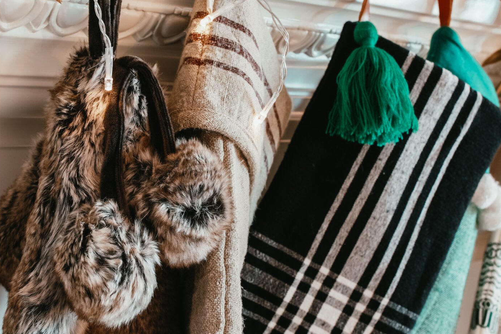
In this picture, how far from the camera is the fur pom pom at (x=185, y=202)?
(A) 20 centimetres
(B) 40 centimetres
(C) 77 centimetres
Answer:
(B) 40 centimetres
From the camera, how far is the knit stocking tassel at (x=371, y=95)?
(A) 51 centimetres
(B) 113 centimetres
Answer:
(A) 51 centimetres
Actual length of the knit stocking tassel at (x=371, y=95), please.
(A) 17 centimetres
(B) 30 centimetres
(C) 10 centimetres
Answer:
(C) 10 centimetres
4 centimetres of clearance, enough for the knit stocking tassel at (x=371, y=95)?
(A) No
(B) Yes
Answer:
(A) No
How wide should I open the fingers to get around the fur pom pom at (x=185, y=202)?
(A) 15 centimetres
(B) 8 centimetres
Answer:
(B) 8 centimetres
